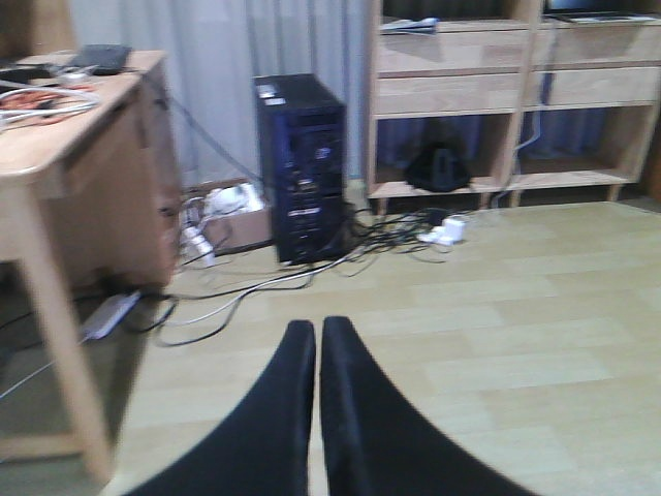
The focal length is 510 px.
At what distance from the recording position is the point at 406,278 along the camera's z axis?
1.815 meters

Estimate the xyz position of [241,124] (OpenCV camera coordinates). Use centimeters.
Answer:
(-35.5, -47.5, 235.9)

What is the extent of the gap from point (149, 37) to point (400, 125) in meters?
1.156

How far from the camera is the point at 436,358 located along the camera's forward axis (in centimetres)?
146.1

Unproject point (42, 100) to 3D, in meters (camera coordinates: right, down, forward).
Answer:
(-0.617, -0.284, 1.153)

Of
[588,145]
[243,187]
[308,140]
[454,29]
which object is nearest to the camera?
[308,140]

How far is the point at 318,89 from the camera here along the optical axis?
1.866m

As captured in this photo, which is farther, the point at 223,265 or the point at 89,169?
the point at 223,265

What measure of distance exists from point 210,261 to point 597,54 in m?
1.674

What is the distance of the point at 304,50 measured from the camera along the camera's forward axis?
7.308 feet

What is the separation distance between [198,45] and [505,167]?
1.400m

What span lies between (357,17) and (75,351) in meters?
1.781

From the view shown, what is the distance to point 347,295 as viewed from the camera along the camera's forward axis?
1.737 metres

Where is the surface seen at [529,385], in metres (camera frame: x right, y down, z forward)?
(0.557, 0.418, 1.354)

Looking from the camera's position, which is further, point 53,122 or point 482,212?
point 482,212

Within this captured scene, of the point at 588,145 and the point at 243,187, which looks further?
the point at 588,145

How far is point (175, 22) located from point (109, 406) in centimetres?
152.1

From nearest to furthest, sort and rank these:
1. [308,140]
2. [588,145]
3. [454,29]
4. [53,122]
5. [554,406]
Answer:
[53,122] → [554,406] → [308,140] → [454,29] → [588,145]

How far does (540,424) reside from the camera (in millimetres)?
1246

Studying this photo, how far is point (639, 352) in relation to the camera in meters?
1.444

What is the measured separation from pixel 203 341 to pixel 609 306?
1279mm

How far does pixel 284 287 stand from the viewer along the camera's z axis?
1.783 meters

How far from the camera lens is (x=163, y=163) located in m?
1.794
